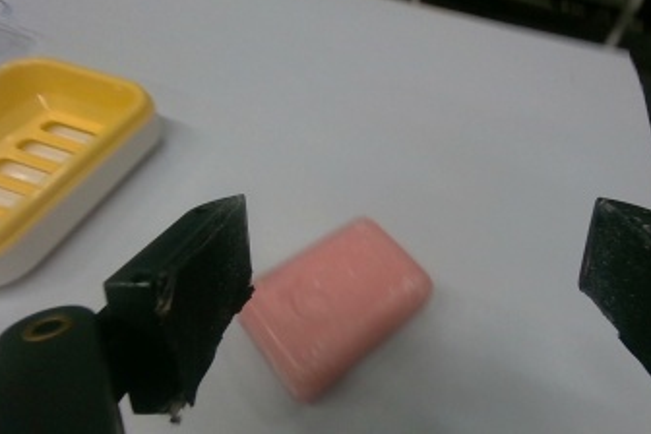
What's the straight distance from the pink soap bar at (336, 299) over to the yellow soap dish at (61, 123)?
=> around 20.6 cm
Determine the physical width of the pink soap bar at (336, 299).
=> around 5.1 cm
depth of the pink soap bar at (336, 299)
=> around 17.7 cm
